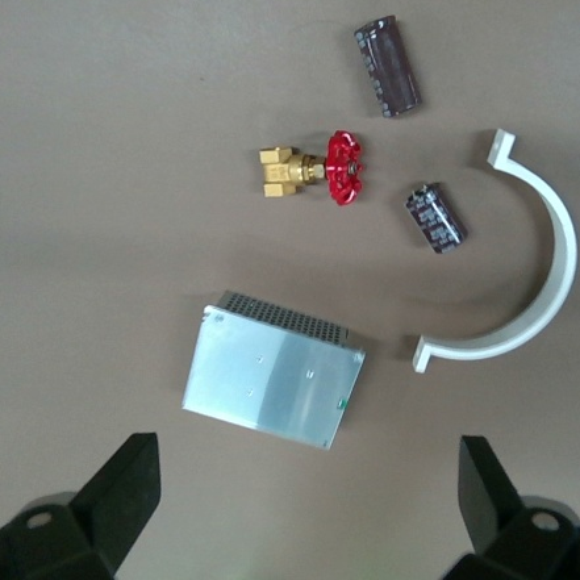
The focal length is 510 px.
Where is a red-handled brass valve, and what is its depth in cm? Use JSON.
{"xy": [288, 169], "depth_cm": 36.9}
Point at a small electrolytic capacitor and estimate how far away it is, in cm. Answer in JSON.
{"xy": [429, 208], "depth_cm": 37.5}
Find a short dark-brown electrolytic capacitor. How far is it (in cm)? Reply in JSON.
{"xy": [379, 37], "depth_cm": 33.7}
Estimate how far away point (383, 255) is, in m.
0.413
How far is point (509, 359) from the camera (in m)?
0.439
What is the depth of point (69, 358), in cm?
45.6
